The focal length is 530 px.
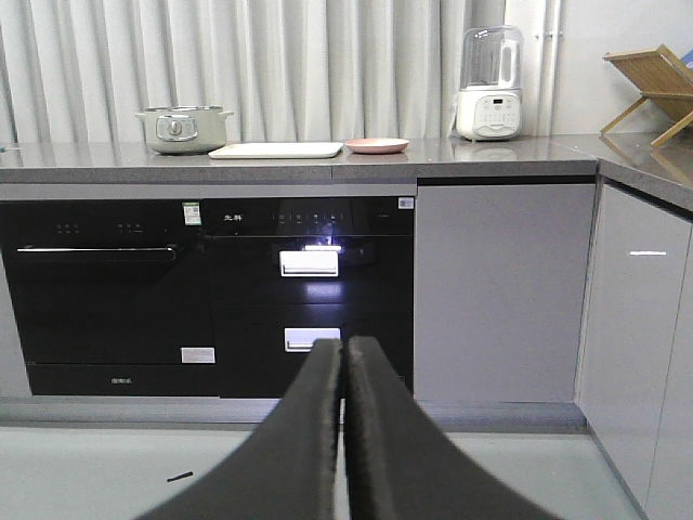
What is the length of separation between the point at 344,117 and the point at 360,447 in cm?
201.7

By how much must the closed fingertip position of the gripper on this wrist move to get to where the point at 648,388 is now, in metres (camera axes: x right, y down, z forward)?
(0.647, 0.278, 1.040)

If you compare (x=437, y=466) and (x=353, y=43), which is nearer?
(x=437, y=466)

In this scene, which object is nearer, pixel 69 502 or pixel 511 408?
pixel 69 502

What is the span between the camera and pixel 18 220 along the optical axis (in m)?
1.52

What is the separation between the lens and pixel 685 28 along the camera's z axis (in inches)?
72.74

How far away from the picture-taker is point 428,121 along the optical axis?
1.99m

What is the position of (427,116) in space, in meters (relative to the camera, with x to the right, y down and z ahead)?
(0.299, -0.476, 1.986)

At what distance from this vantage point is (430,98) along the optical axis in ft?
6.46

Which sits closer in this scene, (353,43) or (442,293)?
(442,293)

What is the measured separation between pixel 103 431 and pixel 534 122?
71.13 inches

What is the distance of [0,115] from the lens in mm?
2103

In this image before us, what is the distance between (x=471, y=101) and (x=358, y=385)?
181.5cm

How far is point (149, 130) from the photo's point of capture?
165.1 centimetres

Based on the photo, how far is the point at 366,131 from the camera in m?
2.04

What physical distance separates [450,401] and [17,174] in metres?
1.40

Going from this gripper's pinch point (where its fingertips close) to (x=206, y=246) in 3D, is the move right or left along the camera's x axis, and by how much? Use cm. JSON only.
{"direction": "left", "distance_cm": 39.7}

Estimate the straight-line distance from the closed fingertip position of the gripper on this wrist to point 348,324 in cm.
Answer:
147.1

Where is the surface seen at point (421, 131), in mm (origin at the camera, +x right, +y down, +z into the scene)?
(283, -425, 2013)

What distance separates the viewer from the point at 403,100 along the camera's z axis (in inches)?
78.97

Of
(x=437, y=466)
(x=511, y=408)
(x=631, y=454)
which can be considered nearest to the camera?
(x=437, y=466)

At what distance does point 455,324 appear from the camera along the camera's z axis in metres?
1.55

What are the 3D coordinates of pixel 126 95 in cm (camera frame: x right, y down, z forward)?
(-83.6, -56.7, 204.8)

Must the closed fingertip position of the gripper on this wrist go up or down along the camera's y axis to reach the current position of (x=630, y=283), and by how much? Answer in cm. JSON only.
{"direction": "down", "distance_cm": 5.8}

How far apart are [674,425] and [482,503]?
1219 mm

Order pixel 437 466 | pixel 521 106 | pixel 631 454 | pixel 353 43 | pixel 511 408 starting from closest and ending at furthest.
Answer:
1. pixel 437 466
2. pixel 631 454
3. pixel 511 408
4. pixel 521 106
5. pixel 353 43

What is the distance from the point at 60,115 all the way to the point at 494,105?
64.15 inches
